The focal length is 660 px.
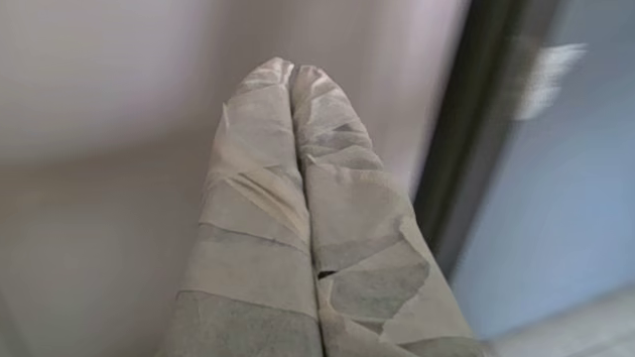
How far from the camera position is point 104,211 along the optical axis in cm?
66.5

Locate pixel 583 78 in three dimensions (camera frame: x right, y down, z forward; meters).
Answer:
(0.256, -0.101, 0.691)

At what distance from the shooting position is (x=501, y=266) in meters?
0.96

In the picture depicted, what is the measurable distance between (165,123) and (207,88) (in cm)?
5.3

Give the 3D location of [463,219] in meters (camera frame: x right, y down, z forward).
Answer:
(0.170, 0.047, 0.854)

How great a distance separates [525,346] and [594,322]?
137 mm

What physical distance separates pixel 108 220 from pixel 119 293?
14.4 centimetres

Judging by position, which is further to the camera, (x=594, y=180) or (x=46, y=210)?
(x=594, y=180)

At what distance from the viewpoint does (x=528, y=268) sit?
1005mm

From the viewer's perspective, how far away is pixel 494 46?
0.71 m

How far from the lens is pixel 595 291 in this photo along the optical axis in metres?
1.20

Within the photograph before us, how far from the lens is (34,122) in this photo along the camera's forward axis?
546 millimetres

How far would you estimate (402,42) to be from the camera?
66.9 cm

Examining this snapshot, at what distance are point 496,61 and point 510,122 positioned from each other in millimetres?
65

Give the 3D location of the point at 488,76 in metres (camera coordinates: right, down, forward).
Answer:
(0.174, -0.111, 0.726)

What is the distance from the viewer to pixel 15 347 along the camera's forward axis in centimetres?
77.5

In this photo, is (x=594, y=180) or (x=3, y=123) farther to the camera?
(x=594, y=180)

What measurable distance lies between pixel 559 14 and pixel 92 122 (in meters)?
0.43

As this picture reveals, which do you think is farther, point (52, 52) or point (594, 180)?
point (594, 180)

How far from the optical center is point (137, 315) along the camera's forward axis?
2.742 feet

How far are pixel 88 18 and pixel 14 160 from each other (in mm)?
162
